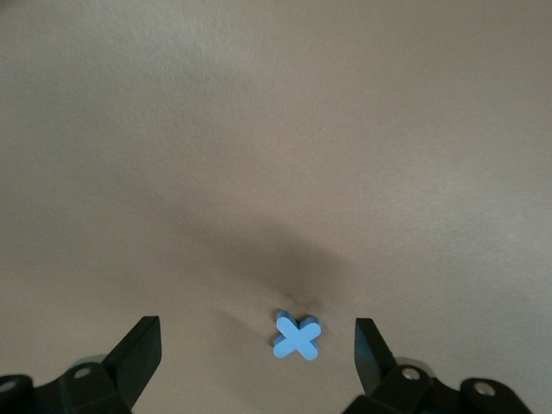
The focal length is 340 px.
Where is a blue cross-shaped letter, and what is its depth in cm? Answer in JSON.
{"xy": [297, 337], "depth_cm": 17.8}
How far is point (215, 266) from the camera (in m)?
0.18
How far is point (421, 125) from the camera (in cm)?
16.3
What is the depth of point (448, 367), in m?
0.18
